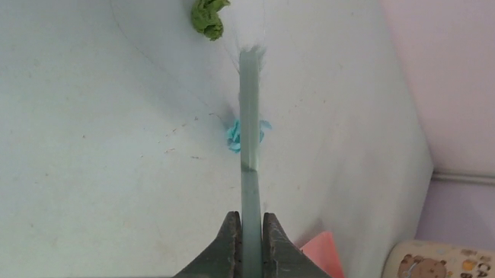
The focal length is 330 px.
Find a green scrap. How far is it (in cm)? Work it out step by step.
Pixel: (208, 23)
Endpoints: (191, 12), (220, 19)
Apparent size = √((220 − 191)² + (19 − 12)²) = 30 px
Physical size ≈ 2.7 cm
Depth = focal length × physical size / apparent size = 330 × 2.7 / 30 = 29.7 cm
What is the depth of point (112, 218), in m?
0.269
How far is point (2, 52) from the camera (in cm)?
20.7
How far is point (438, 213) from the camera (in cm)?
93.6
